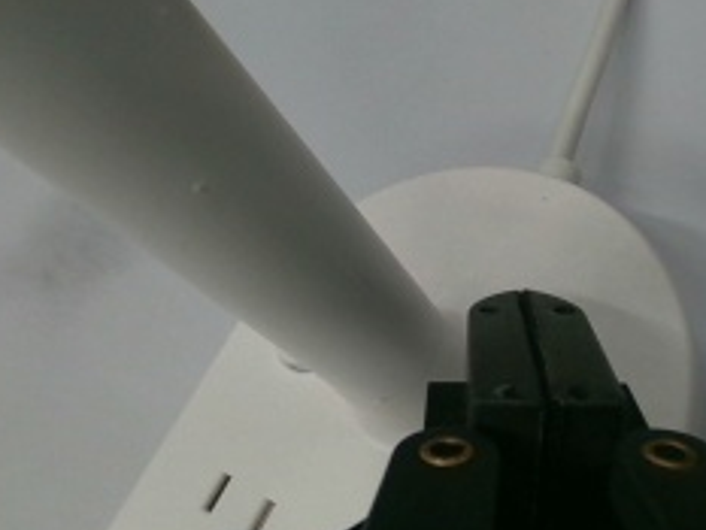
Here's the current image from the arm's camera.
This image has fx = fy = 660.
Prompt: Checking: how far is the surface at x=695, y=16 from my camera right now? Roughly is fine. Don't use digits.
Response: one hundred seventy-five millimetres

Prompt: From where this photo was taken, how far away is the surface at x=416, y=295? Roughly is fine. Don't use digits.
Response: ninety-eight millimetres

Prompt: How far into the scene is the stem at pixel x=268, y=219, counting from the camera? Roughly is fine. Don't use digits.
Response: seventy-five millimetres

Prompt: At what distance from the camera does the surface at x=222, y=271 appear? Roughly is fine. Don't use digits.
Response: eighty millimetres

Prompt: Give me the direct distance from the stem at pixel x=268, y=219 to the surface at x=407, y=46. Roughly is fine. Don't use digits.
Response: one hundred sixty-one millimetres

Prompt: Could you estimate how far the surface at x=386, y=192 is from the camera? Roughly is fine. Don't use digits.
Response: one hundred fifty-six millimetres

